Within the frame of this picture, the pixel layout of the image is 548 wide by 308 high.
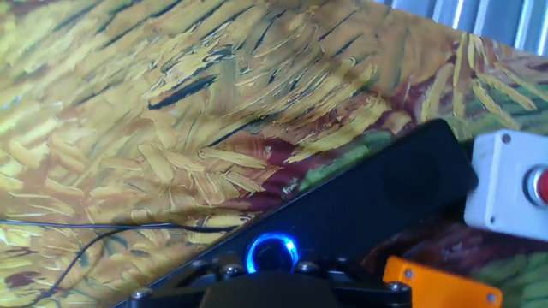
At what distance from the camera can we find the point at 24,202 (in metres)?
0.328

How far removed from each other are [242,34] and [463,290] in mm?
267

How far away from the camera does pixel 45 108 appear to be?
1.103ft

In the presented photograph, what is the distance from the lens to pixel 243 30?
0.347 m

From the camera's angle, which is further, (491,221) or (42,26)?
(42,26)

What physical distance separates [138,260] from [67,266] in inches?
2.31

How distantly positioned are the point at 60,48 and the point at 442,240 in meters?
0.371

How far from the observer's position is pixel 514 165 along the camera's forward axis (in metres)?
0.272

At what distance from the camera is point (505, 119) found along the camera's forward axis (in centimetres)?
34.4

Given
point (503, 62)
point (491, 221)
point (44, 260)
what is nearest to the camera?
point (491, 221)

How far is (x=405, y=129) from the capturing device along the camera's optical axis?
0.340m

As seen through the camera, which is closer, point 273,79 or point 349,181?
point 349,181

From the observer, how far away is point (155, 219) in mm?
328

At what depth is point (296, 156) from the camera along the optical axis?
1.103ft

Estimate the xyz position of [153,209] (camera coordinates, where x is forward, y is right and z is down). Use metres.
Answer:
(0.329, -0.105, 0.050)

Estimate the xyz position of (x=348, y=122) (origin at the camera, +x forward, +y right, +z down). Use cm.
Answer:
(34.0, 6.3, -2.5)

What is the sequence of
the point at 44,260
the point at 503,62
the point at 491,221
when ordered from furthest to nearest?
the point at 503,62, the point at 44,260, the point at 491,221

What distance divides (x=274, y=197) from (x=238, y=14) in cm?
16.6

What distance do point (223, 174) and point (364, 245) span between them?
131 millimetres

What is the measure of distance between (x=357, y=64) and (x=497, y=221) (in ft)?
0.552

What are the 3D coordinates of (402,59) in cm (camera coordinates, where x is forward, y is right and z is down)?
(34.8, 11.2, -8.2)

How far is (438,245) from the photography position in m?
0.330

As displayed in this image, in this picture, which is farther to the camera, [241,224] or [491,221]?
[241,224]
